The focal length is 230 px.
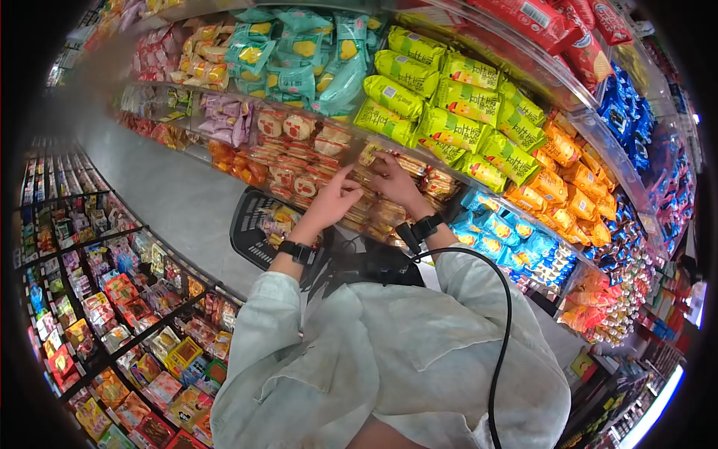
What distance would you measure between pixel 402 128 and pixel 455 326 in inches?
11.98

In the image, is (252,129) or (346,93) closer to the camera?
(346,93)

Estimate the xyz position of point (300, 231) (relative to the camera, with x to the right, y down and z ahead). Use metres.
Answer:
(-0.114, 0.010, 0.405)

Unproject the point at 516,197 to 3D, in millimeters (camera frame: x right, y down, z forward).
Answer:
(279, -53, 349)

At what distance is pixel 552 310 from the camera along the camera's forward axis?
2.000ft

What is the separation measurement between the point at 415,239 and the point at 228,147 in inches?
29.56

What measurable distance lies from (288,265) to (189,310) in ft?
5.035

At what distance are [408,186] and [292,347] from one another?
0.389 metres

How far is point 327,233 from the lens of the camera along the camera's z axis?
1048 mm

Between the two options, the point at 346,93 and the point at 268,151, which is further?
the point at 268,151

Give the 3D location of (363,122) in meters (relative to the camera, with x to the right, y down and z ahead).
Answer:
(-0.001, -0.171, 0.352)

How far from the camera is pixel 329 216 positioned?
42.7cm

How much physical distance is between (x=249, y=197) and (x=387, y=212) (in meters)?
0.716

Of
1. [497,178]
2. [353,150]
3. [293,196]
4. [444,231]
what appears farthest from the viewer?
[293,196]

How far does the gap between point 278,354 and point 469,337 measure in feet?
0.993

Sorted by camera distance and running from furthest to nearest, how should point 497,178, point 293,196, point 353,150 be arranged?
point 293,196 > point 353,150 > point 497,178

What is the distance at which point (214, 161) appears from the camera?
784 millimetres

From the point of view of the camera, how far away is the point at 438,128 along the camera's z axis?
31.0 centimetres

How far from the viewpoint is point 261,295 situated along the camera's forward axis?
0.342 m

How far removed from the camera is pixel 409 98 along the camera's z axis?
0.293 m

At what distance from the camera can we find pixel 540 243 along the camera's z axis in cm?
46.0

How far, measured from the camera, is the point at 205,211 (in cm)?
155.8
